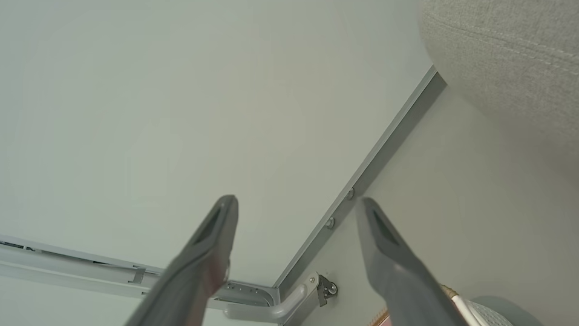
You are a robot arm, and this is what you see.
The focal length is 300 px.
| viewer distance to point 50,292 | 60 centimetres |
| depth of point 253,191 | 72 centimetres |
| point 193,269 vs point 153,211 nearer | point 193,269 |
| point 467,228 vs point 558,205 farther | point 467,228 |
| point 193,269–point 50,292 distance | 75 centimetres |
